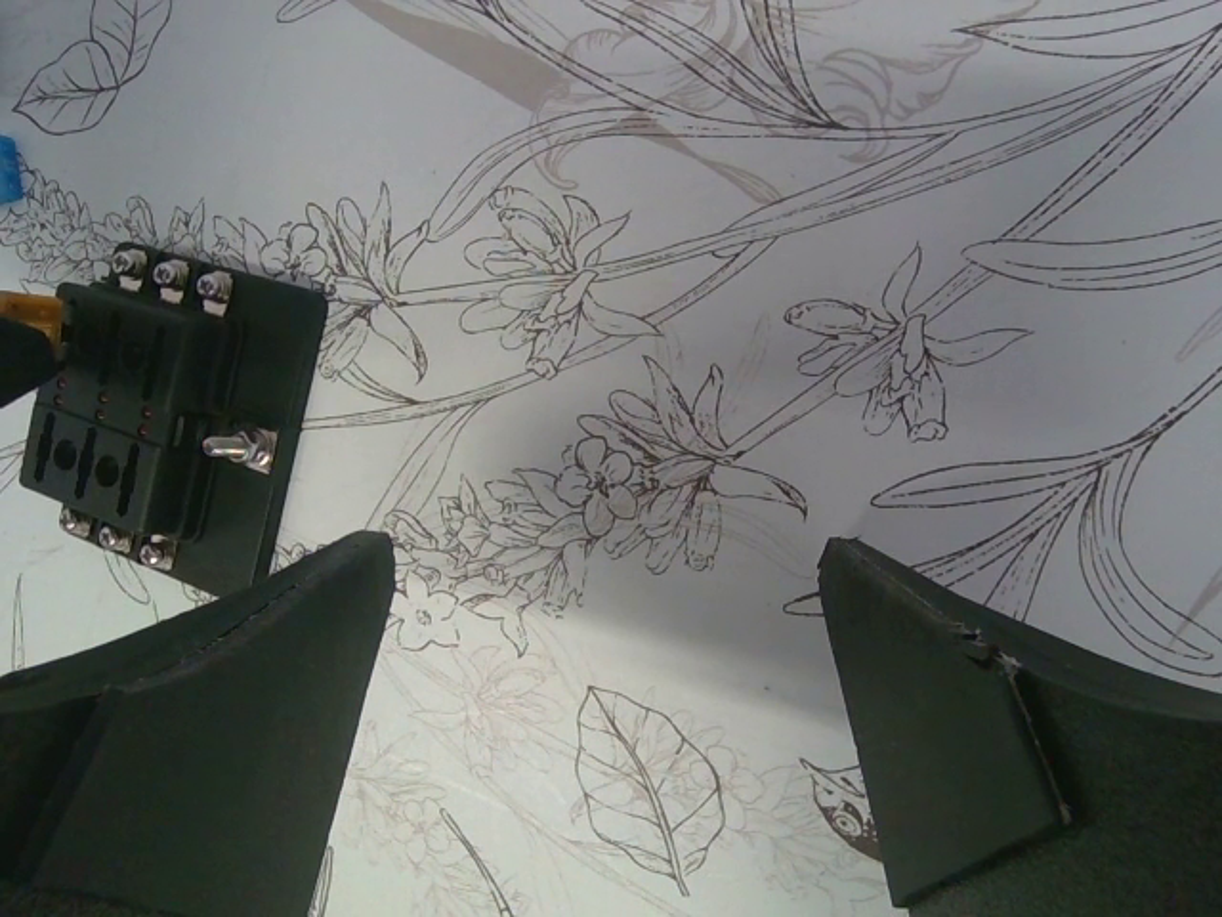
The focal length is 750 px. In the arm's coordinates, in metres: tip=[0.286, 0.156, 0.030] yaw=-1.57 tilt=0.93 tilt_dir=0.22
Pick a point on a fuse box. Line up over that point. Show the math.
Fuse box: pixel (178, 430)
Spot straight below the gripper: (623, 543)
Error right in the image ≈ -0.112 m
Error up in the image ≈ 0.028 m
Image right, in the arm's axes = (cos(yaw), sin(yaw)) = (cos(-1.57), sin(-1.57)) = (0.001, -1.000)
Image up, in the arm's axes = (-sin(yaw), cos(yaw)) = (1.000, 0.001)
Move = error right * image right + error up * image up = -0.112 * (0.001, -1.000) + 0.028 * (1.000, 0.001) = (0.028, 0.112) m
Goal = tip + move = (0.286, 0.156) + (0.028, 0.112) = (0.314, 0.268) m
Distance to move = sqrt(0.028^2 + 0.112^2) = 0.115 m
Lined up before the move (within 0.02 m)? 0.115 >= 0.02, so no
